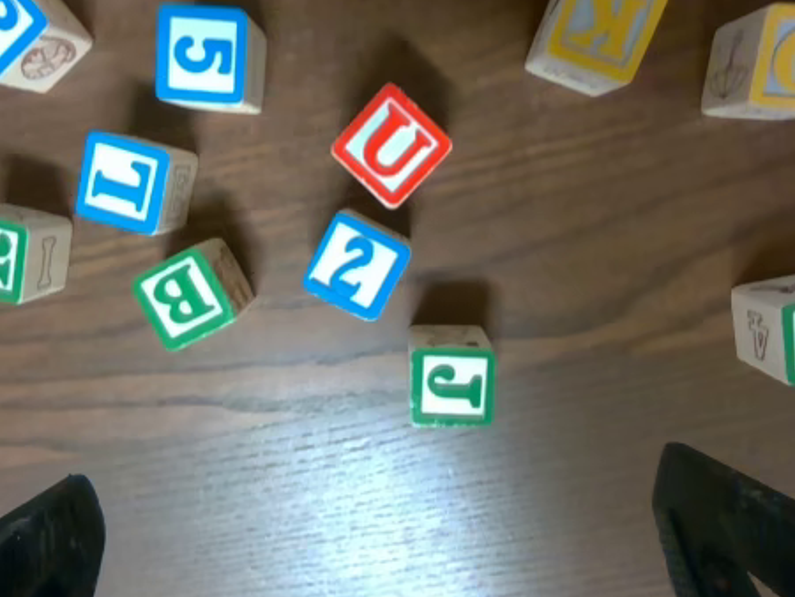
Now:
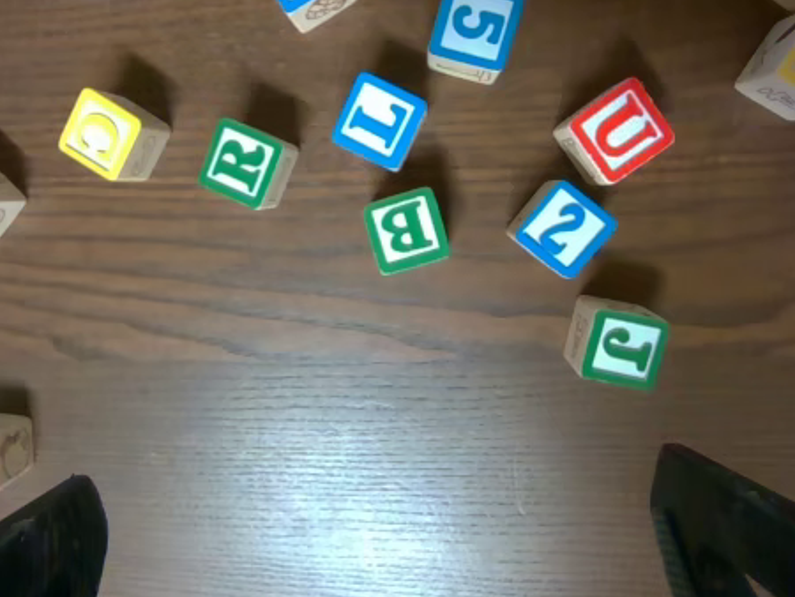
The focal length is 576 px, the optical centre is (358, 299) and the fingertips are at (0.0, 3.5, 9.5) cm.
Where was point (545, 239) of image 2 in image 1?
[336, 281]
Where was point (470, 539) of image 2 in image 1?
out of view
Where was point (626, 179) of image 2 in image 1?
[419, 194]
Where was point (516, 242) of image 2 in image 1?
[306, 290]
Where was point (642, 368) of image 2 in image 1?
[476, 404]
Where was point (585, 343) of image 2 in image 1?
[411, 387]
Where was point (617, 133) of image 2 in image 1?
[387, 149]
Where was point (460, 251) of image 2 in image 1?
[268, 302]
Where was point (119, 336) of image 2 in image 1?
out of view
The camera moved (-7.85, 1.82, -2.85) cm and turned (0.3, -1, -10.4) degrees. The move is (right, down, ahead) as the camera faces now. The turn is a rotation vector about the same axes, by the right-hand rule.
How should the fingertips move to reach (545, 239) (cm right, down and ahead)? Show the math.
Match in image 1: (336, 281)
Lens distortion: small
Corrected for the turn = (336, 281) rotated by (-0.3, 1, 10.4) degrees = (349, 281)
Disparity in x = 349 − 545 = -196 px
Pixels from centre = 349 − 358 = -9 px
Depth = (focal length × move right − pixels from centre × move ahead) ÷ disparity = (576 × (-7.85) − (-9) × (-2.85)) ÷ (-196) = (-4521.6 − 25.65) ÷ (-196) = -4547.25 ÷ (-196) = 23.2 cm
Right of the camera = (x − centre x) × depth ÷ focal length = (545 − 358) × 23.2 ÷ 576 = 7.5 cm
Down from the camera = (y − centre y) × depth ÷ focal length = (239 − 299) × 23.2 ÷ 576 = -2.4 cm
Offset = (right, down, depth) − fingertips = (7.5, -2.4, 23.2) − (0.0, 3.5, 9.5) = (7.5, -5.9, 13.7) cm
Between the fingers? no
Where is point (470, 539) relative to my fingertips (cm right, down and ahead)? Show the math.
Match in image 1: out of view, so can't triangulate
Depth by eye ≈ 29.3 cm
Right of the camera = (x − centre x) × depth ÷ focal length = (470 − 358) × 29.3 ÷ 576 = 5.7 cm
Down from the camera = (y − centre y) × depth ÷ focal length = (539 − 299) × 29.3 ÷ 576 = 12.2 cm
Offset = (right, down, depth) − fingertips = (5.7, 12.2, 29.3) − (0.0, 3.5, 9.5) = (5.7, 8.7, 19.8) cm
Between the fingers? no
